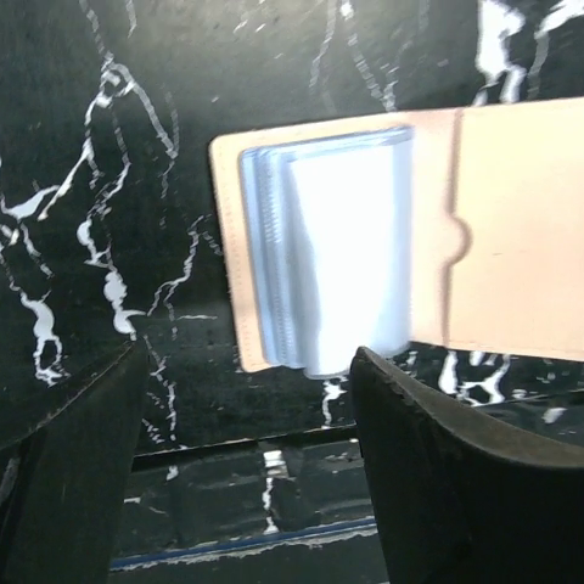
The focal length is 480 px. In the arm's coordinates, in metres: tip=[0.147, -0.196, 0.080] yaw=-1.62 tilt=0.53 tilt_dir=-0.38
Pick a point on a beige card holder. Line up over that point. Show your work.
Beige card holder: pixel (524, 215)
Going straight down, the gripper lands at: (222, 285)
Error right in the image ≈ 0.114 m
Error up in the image ≈ 0.034 m
Image right, in the arm's axes = (cos(yaw), sin(yaw)) = (cos(-1.62), sin(-1.62)) = (-0.049, -0.999)
Image up, in the arm's axes = (-sin(yaw), cos(yaw)) = (0.999, -0.049)
Move = error right * image right + error up * image up = 0.114 * (-0.049, -0.999) + 0.034 * (0.999, -0.049) = (0.028, -0.116) m
Goal = tip + move = (0.147, -0.196) + (0.028, -0.116) = (0.175, -0.312) m
Length of the move = sqrt(0.028^2 + (-0.116)^2) = 0.119 m
Lined up already (within 0.02 m)? 0.119 >= 0.02, so no
